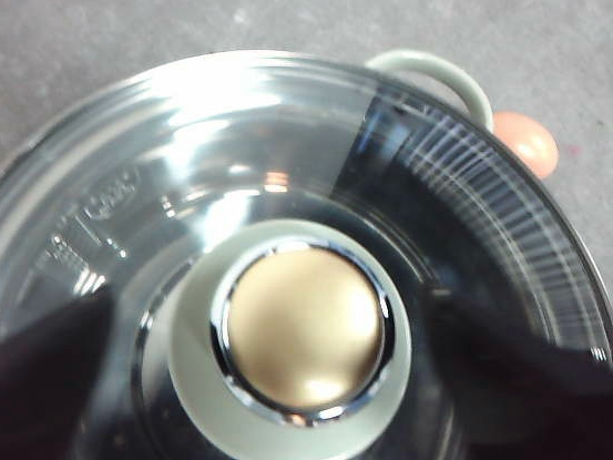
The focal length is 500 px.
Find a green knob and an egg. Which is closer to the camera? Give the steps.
Green knob: pixel (194, 354), depth ≈ 14.2 cm
Egg: pixel (527, 140), depth ≈ 33.0 cm
Compare the depths: 14.2 < 33.0
Closer to the camera: green knob
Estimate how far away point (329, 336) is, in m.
0.125
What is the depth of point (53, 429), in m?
0.102
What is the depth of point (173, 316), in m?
0.150
